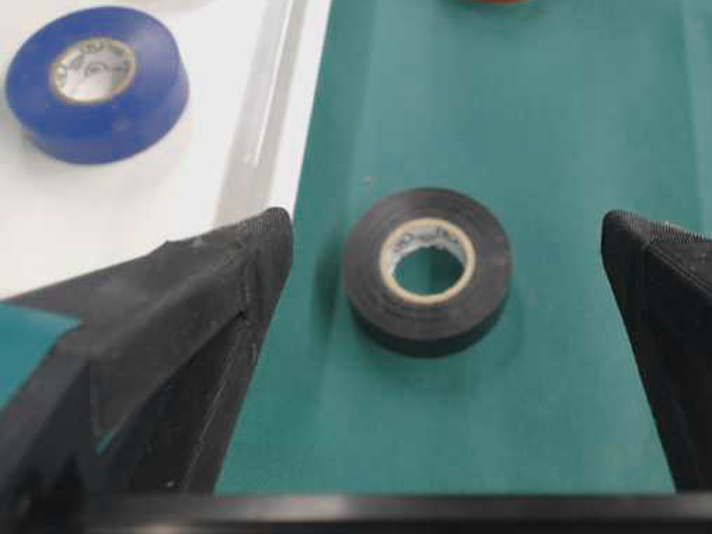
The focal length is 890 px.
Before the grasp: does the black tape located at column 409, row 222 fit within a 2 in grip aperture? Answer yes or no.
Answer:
No.
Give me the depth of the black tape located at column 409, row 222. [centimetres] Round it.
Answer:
35 cm.
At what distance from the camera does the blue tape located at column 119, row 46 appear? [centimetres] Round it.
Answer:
40 cm.
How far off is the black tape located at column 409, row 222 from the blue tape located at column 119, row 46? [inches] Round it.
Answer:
6 in.
